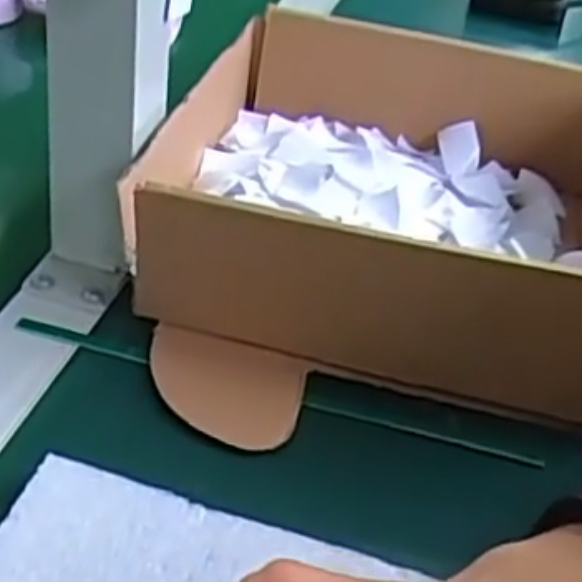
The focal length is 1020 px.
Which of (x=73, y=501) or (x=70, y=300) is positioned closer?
(x=73, y=501)

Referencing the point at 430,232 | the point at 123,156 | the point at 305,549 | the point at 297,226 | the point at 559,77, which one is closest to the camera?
the point at 305,549

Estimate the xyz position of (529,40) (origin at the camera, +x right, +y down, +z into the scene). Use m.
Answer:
(0.177, -0.186, 0.765)

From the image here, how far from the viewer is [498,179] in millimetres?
548

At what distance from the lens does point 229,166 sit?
493mm

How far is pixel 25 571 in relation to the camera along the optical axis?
32.3 centimetres

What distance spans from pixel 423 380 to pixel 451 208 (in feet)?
0.364

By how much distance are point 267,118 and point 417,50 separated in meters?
0.088

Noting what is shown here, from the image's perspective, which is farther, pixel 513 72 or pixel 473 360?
pixel 513 72

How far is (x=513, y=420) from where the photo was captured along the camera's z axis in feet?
1.385

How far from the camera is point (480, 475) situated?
396 mm

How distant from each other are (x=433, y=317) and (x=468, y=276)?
24mm

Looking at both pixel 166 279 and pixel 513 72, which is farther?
pixel 513 72

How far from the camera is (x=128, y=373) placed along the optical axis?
41.6 centimetres

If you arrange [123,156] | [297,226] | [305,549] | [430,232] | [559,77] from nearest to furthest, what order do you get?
[305,549], [297,226], [123,156], [430,232], [559,77]

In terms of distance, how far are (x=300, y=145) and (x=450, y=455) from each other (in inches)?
7.42

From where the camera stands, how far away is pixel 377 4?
3.120 ft

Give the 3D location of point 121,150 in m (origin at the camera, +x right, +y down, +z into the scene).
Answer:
(-0.073, -0.061, 0.433)

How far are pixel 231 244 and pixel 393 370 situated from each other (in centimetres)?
8.6

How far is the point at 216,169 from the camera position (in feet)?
1.622

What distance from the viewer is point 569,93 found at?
1.810 ft

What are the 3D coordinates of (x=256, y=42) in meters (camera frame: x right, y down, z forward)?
(-0.019, -0.135, 0.550)

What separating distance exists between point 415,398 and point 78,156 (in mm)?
179
